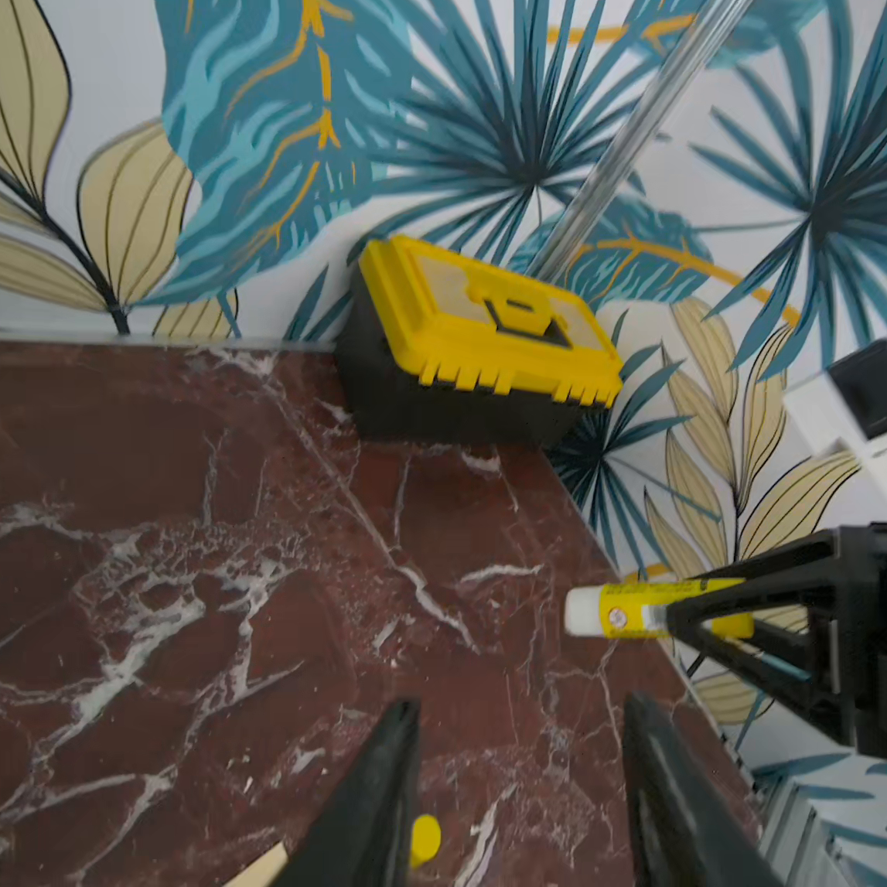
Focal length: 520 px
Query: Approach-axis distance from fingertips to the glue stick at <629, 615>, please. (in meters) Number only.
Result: 0.133
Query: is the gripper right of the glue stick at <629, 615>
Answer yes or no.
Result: no
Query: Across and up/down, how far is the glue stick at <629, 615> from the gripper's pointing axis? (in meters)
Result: right: 0.056, down: 0.114
